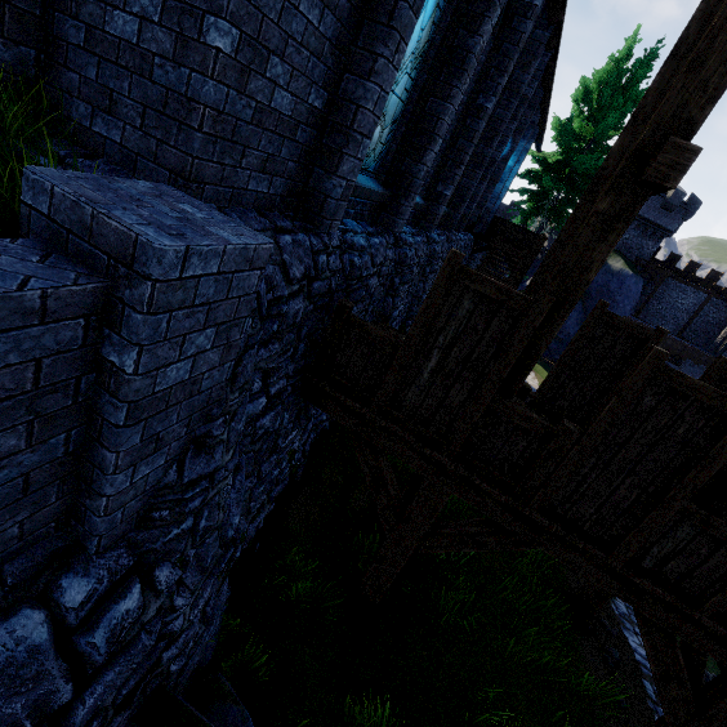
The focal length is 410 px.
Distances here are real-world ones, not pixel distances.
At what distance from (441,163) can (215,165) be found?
7.13 meters

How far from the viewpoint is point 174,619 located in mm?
3594

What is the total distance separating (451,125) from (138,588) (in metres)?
9.57

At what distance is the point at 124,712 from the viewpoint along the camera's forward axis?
10.8ft

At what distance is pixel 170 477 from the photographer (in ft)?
10.1

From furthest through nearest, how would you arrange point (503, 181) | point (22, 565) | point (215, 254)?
point (503, 181)
point (22, 565)
point (215, 254)

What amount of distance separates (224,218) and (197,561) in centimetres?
289

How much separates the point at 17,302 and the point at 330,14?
372cm

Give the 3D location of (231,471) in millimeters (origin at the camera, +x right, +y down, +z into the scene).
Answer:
(-1201, 960, 3718)

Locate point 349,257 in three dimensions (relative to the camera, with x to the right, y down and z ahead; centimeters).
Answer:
(-21, -154, 586)

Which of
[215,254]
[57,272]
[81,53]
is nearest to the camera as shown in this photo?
[57,272]

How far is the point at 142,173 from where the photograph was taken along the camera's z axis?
3.33m

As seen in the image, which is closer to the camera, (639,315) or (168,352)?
(168,352)

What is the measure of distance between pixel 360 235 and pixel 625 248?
43.7 metres

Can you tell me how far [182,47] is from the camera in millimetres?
2895

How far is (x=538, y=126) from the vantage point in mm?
20387

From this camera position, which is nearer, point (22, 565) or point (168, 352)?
point (168, 352)

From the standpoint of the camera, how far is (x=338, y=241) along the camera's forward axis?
18.1ft

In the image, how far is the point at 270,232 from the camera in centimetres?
401

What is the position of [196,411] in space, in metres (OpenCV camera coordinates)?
(-1.22, 0.34, 2.97)

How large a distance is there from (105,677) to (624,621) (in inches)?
436

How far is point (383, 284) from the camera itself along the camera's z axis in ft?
26.7

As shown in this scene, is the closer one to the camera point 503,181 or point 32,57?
point 32,57
